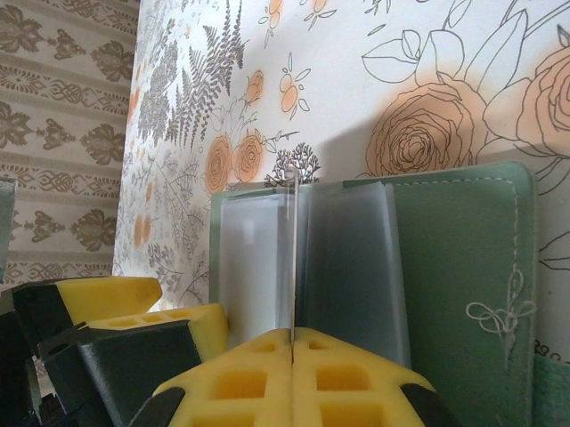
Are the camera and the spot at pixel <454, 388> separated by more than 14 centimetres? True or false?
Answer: False.
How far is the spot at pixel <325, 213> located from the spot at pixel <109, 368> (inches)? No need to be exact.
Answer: 4
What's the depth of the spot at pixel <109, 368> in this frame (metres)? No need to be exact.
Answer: 0.11
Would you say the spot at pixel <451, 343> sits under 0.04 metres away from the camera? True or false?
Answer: False.
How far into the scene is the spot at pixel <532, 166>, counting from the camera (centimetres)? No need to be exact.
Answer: 8
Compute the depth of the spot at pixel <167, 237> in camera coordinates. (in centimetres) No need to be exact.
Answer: 30
